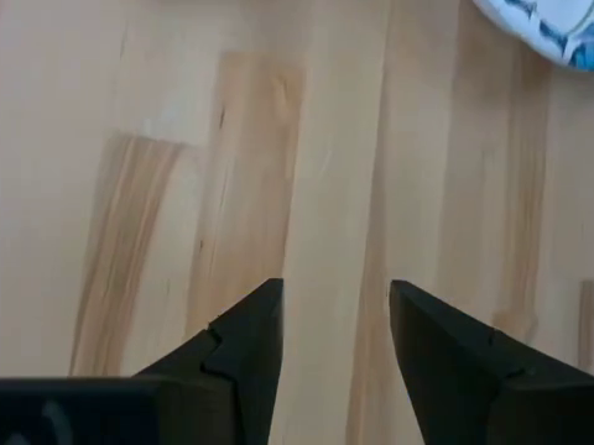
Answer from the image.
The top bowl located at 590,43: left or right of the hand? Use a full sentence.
Compared with the jaws, the top bowl located at 590,43 is off to the right.
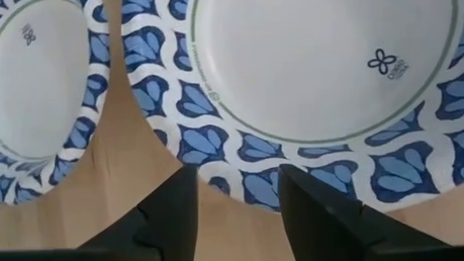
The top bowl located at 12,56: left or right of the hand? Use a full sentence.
Compared with the jaws, the top bowl located at 12,56 is off to the left.
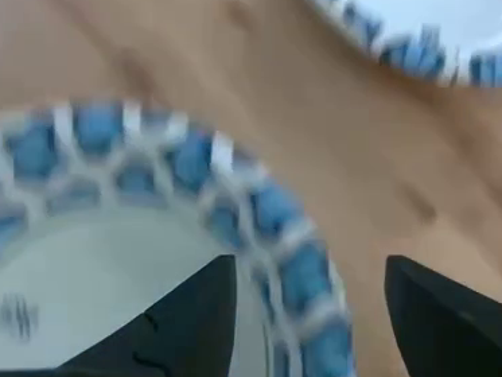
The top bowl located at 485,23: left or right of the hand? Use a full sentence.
Compared with the jaws, the top bowl located at 485,23 is off to the right.
